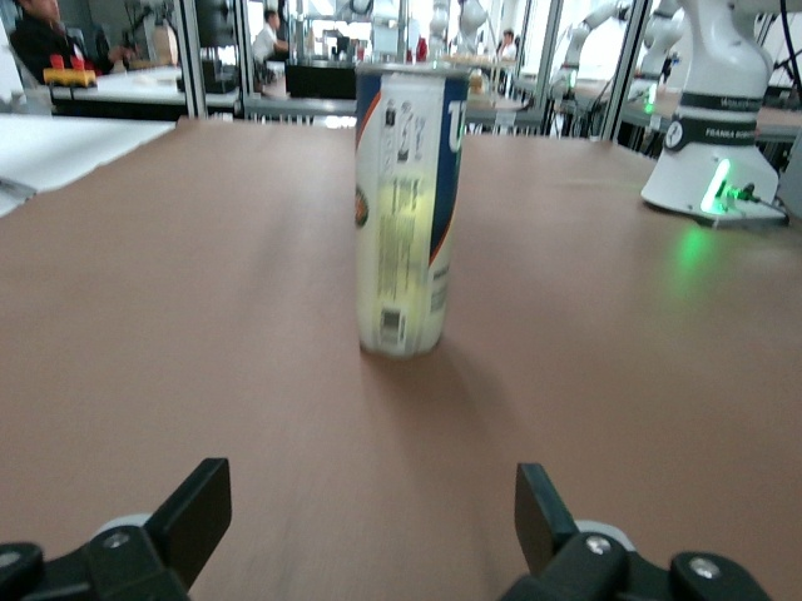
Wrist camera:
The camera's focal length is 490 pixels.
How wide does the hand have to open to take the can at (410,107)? 69 millimetres.
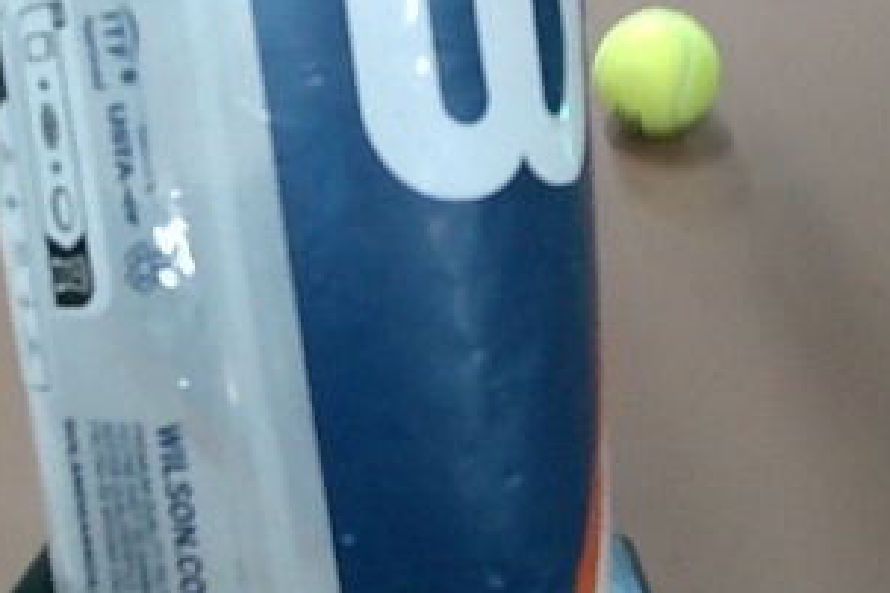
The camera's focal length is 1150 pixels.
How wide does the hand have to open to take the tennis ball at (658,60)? 68 millimetres.
